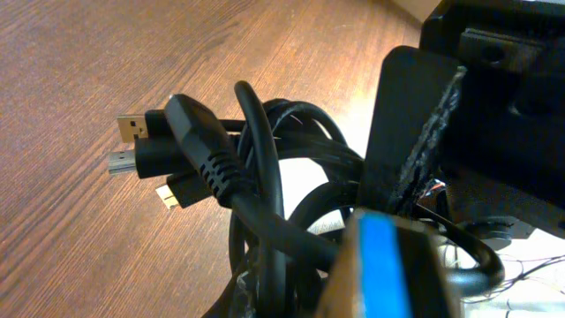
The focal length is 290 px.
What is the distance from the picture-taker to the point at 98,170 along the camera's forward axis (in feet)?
0.93

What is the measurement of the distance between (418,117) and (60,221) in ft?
0.99

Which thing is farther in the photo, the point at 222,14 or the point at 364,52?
the point at 364,52

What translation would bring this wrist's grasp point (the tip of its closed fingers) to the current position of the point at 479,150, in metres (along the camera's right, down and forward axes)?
(0.069, -0.037, 0.004)

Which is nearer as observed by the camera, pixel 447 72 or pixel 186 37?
pixel 447 72

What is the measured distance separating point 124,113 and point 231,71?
0.500 ft

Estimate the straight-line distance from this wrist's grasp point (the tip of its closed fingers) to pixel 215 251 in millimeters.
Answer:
221

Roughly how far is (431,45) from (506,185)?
0.177ft

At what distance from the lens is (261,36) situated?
45.5 centimetres

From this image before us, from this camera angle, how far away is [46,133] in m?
0.28

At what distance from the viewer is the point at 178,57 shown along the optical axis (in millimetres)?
376

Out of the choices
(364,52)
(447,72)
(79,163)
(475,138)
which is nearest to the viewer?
(447,72)

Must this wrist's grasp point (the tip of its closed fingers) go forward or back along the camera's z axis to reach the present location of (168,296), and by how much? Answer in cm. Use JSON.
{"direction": "forward", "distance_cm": 16.8}

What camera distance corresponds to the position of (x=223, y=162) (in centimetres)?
9.4

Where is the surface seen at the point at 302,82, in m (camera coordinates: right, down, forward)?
(0.030, -0.120, 0.448)

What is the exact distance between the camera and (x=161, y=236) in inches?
11.10

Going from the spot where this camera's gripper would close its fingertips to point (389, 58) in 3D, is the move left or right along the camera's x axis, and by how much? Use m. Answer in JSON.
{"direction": "right", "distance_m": 0.031}

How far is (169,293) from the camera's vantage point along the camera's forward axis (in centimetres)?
26.4

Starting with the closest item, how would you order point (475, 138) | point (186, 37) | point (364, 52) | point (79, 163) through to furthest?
point (475, 138)
point (79, 163)
point (186, 37)
point (364, 52)

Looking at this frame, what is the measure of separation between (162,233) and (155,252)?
1.8cm

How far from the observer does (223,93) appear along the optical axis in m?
0.38

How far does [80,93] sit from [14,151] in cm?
8.4

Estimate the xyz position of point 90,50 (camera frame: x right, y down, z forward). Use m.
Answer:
(-0.225, -0.127, 0.332)

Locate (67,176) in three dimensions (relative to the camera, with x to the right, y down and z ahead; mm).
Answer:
(-206, 16, 271)

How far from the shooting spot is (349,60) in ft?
1.70

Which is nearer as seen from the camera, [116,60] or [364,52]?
[116,60]
